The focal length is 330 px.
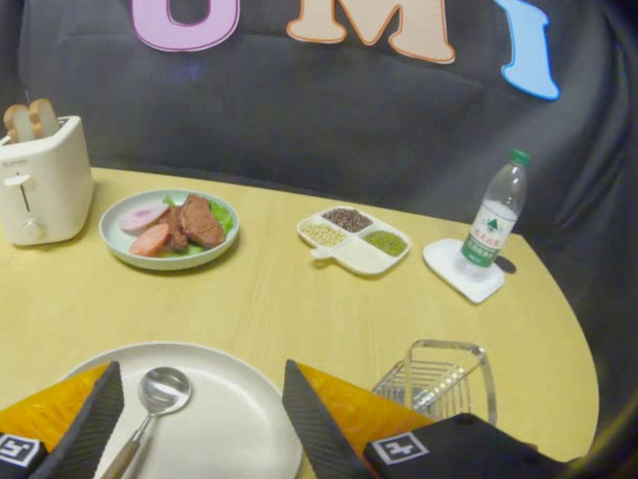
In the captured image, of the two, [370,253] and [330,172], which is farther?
[330,172]

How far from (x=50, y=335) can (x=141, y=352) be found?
4.88 inches

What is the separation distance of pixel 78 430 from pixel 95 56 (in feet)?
2.871

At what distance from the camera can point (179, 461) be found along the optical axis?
18.9 cm

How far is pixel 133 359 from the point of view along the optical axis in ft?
0.811

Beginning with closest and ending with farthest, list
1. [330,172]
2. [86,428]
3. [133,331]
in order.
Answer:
[86,428]
[133,331]
[330,172]

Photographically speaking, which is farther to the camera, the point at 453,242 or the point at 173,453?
the point at 453,242

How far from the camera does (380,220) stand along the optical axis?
64.6 cm

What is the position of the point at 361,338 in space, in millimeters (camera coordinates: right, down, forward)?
(55, 127, 368)

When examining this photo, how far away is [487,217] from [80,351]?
550mm

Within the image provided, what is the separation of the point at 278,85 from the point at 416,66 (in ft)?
0.995

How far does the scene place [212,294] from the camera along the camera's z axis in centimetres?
38.2

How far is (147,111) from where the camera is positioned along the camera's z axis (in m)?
0.653

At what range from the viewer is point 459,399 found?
0.956 ft

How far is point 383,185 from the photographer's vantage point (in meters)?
0.757

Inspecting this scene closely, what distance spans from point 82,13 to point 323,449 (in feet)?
3.170

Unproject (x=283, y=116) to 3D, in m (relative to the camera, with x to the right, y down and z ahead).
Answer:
(-0.062, -0.302, 0.671)

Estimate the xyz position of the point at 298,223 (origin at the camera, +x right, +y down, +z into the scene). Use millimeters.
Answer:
(-32, -29, 543)

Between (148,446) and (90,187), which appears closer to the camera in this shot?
(148,446)

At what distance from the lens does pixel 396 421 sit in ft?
0.313

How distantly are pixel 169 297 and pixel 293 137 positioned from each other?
494mm

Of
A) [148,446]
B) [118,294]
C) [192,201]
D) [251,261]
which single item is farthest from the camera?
[192,201]

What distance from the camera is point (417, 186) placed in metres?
0.752
